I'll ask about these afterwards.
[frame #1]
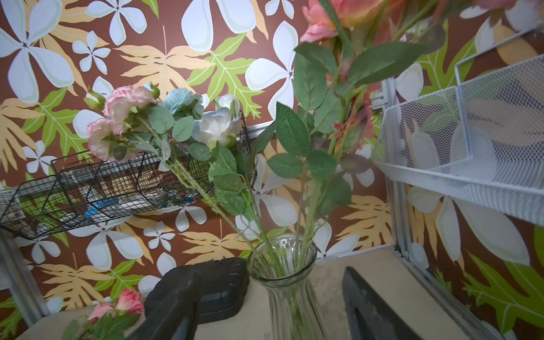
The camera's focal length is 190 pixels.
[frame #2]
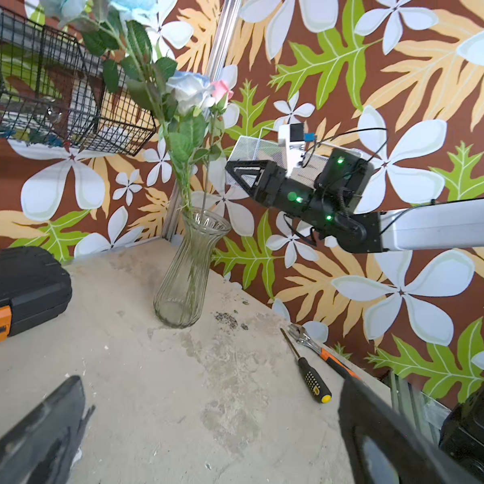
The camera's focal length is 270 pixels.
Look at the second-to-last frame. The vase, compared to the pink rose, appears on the right side in the image.
